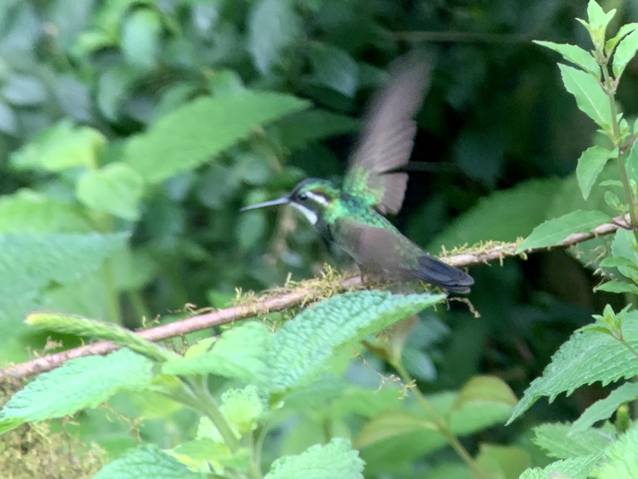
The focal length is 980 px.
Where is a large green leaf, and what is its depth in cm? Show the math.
Position in the image: (203, 131)
Edges: (127, 162), (305, 101)
Apparent size = √((305 - 127)² + (162 - 101)²) = 188 px
Real size ≈ 9.0 cm
Depth = focal length · real size / apparent size = 980 · 9.0 / 188 = 46.9 cm
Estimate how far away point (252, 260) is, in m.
0.536
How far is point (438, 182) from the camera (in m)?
0.532
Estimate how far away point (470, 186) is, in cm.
54.2
